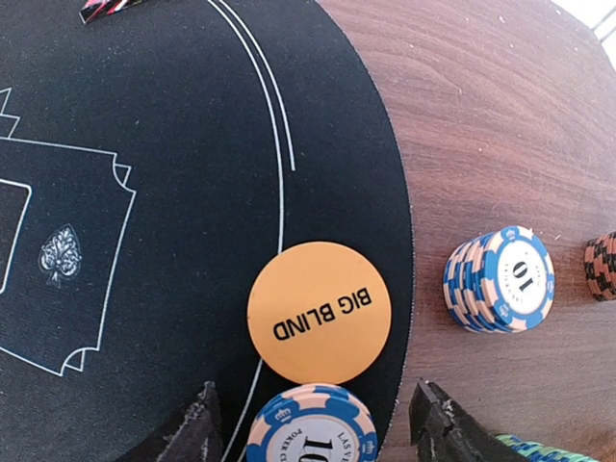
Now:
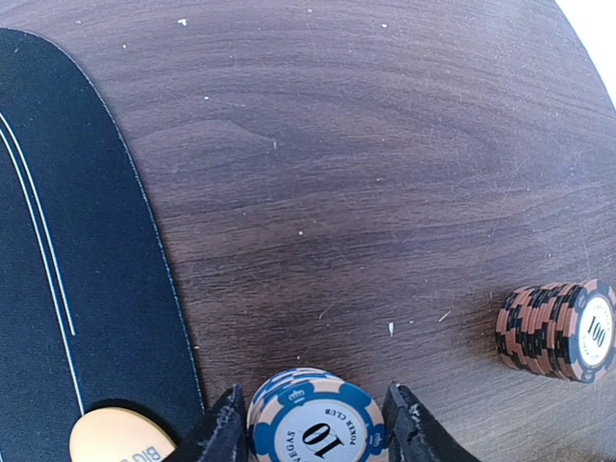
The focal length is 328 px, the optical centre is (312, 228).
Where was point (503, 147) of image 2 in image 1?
[583, 146]
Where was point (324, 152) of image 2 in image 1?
[489, 107]
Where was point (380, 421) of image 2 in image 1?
on the gripper
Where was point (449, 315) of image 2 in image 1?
[560, 237]
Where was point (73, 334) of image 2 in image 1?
[293, 169]
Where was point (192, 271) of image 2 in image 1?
[411, 149]
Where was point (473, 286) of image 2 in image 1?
[571, 224]
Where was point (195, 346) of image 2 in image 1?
[411, 204]
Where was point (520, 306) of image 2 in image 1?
[603, 240]
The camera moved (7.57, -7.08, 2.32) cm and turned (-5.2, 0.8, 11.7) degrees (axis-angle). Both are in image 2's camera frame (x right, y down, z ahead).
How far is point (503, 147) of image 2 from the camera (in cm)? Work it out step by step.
In image 1: (583, 146)
Lens distortion: too large to triangulate
Estimated depth: about 14.5 cm
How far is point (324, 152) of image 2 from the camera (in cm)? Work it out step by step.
In image 1: (489, 107)
Lens distortion: too large to triangulate
Estimated depth: about 12.8 cm
